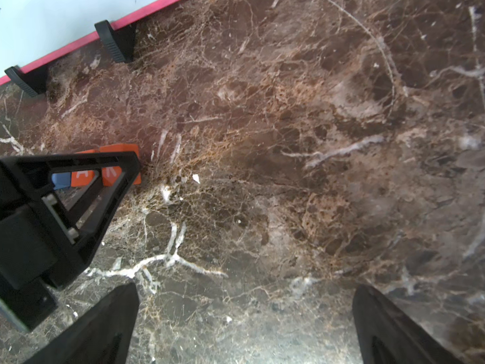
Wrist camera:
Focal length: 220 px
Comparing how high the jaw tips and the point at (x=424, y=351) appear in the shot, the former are higher.
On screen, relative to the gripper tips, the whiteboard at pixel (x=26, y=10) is higher.
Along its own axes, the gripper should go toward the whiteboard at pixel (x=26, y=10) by 7.8 inches to the left and 4.6 inches up.
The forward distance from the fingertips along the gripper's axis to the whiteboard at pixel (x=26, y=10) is 6.9 inches.
